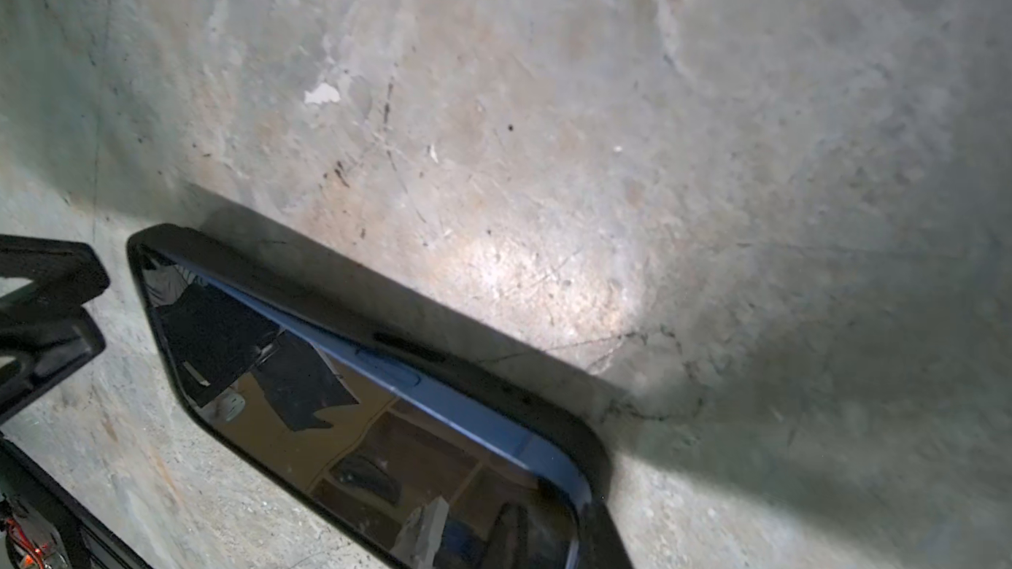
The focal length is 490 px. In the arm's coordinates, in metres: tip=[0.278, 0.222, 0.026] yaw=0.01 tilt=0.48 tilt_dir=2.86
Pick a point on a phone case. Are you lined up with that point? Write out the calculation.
Phone case: pixel (322, 314)
Going straight down, the gripper lands at: (554, 510)
Gap right in the picture ≈ -0.068 m
Gap up in the picture ≈ 0.024 m
Picture right, in the arm's axes = (cos(yaw), sin(yaw)) = (cos(0.01), sin(0.01)) = (1.000, 0.010)
Picture up, in the arm's axes = (-sin(yaw), cos(yaw)) = (-0.010, 1.000)
Move = gap right · picture right + gap up · picture up = -0.068 · (1.000, 0.010) + 0.024 · (-0.010, 1.000) = (-0.068, 0.023) m
Goal = tip + move = (0.278, 0.222) + (-0.068, 0.023) = (0.210, 0.245) m
Distance to move = √((-0.068)² + 0.023²) = 0.072 m
Lined up (within 0.02 m)? 0.072 ≥ 0.02, so no
